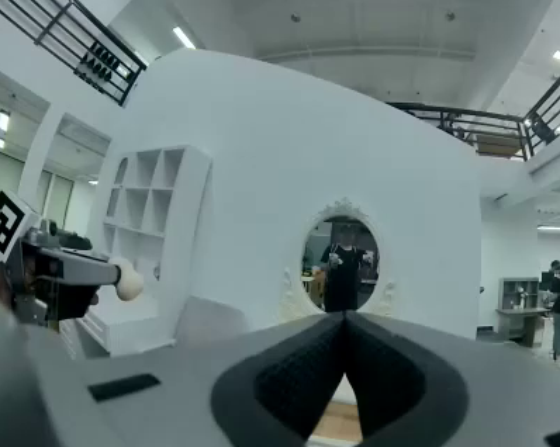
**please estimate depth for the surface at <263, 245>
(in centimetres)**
136.8

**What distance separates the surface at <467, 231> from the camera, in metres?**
0.879

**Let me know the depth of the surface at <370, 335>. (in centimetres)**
8.2

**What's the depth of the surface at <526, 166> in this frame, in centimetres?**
166.7

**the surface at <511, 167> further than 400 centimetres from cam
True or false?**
false

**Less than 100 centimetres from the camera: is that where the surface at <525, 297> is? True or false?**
false

